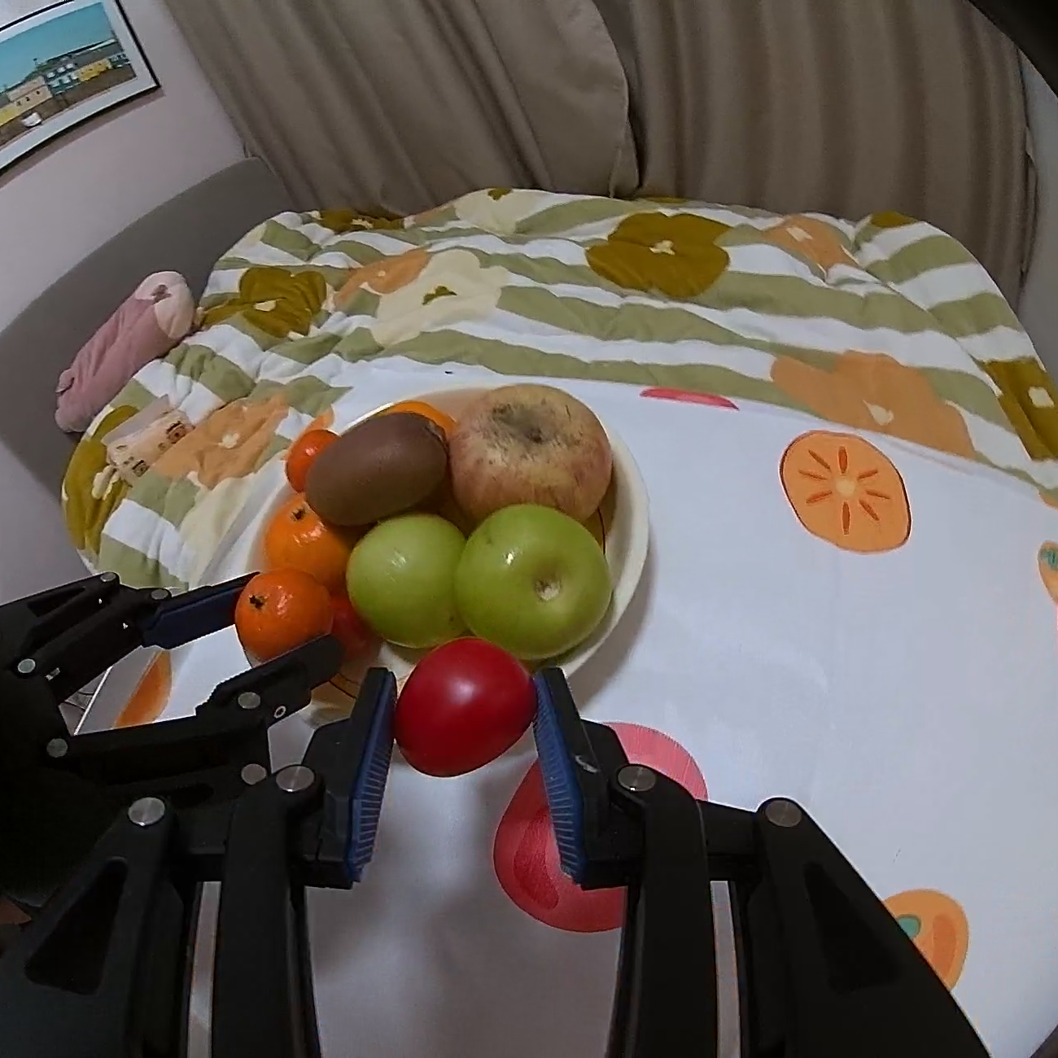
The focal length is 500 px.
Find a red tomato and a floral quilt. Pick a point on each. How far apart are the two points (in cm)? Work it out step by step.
Red tomato: at (463, 704), depth ≈ 10.7 cm
Floral quilt: at (622, 300), depth ≈ 66.3 cm
Gap in the image plane ≈ 48.9 cm
Depth gap = 66.3 - 10.7 = 55.6 cm
Total distance = √(gap in the image plane² + depth gap²) = √(48.9² + 55.6²) = 74.0 cm
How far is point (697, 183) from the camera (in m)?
0.826
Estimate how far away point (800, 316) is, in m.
0.509
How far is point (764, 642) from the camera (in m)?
0.179
